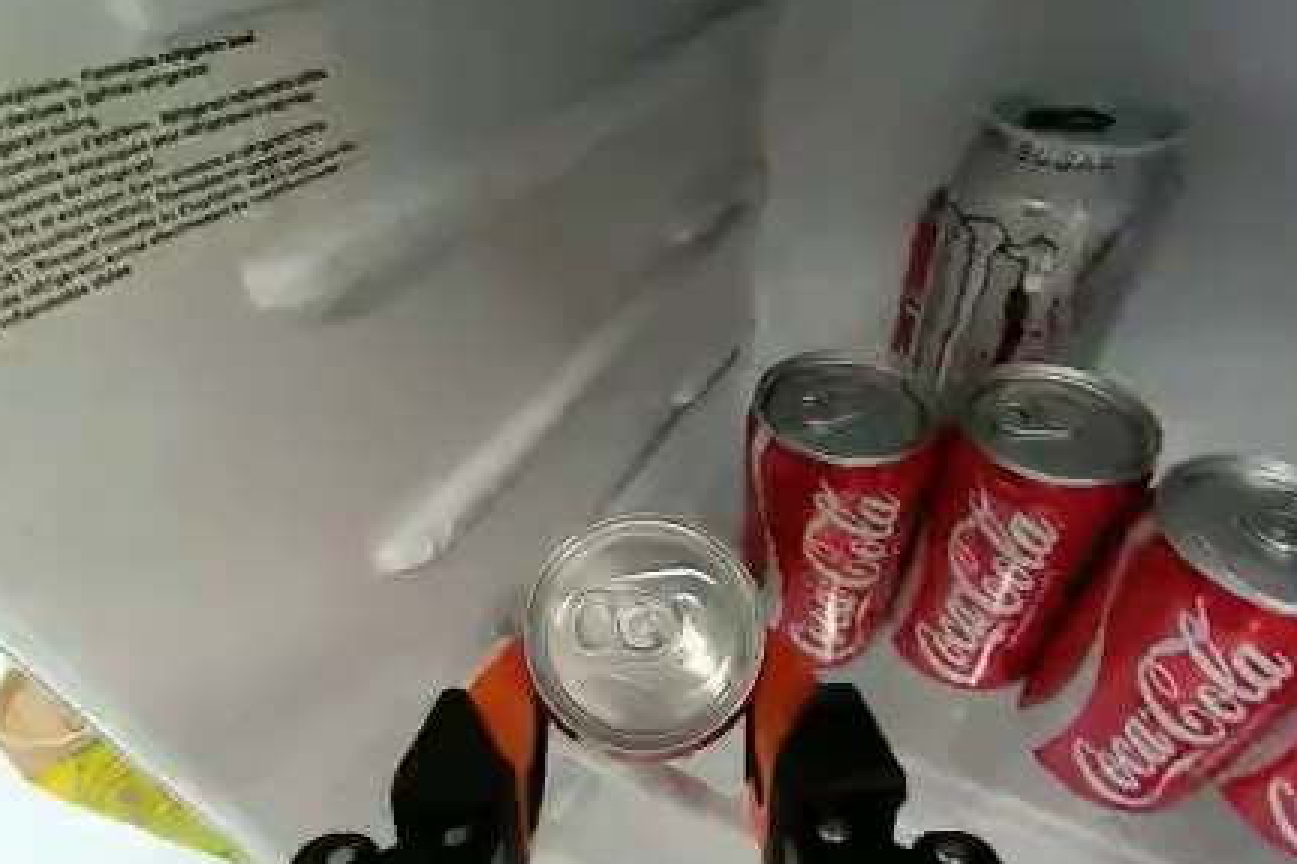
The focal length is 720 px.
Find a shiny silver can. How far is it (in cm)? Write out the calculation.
Location: (1042, 242)
Opposite edges: (953, 407), (1093, 104)
Apparent size = √((1093 - 953)² + (407 - 104)²) = 334 px
Real size ≈ 10.6 cm
Distance = focal length × real size / apparent size = 720 × 10.6 / 334 = 22.9 cm
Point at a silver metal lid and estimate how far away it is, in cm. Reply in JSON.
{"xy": [642, 633], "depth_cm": 16.0}
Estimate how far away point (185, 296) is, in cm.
13.6
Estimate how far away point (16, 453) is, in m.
0.12
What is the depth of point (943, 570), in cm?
22.8
